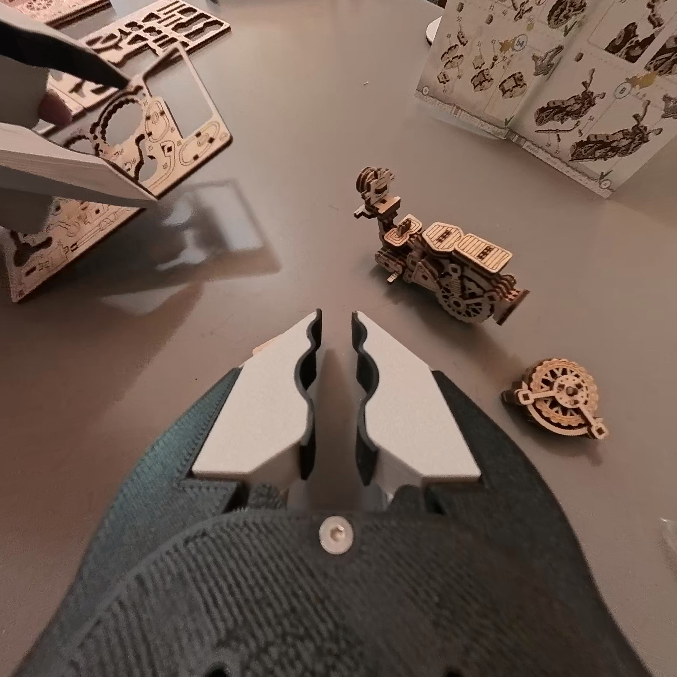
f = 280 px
nearest to cam (the surface at [166, 327]|the surface at [79, 169]): The surface at [79, 169]
distance from camera to the surface at [237, 89]: 25 cm
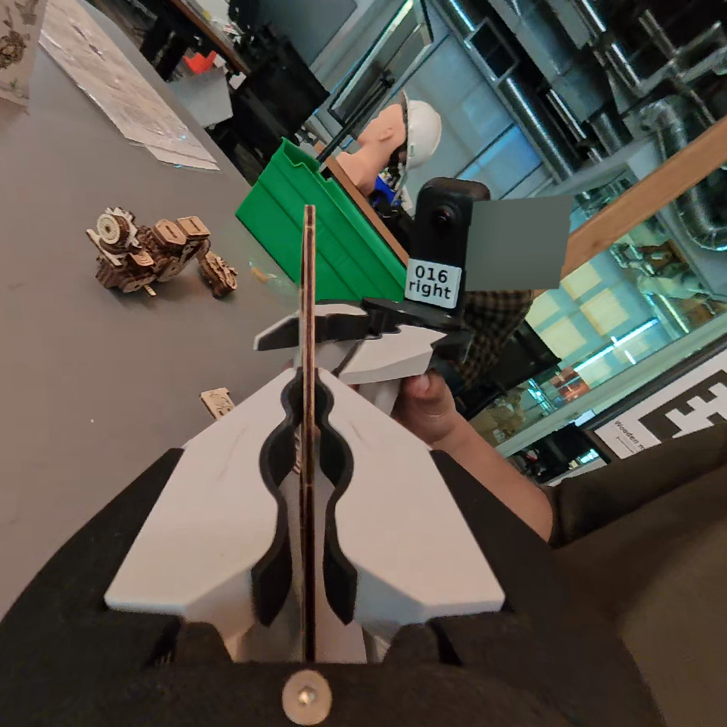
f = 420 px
nearest to cam (the surface at [187, 599]|the surface at [701, 605]): The surface at [187, 599]
distance from camera to the surface at [254, 547]: 7 cm
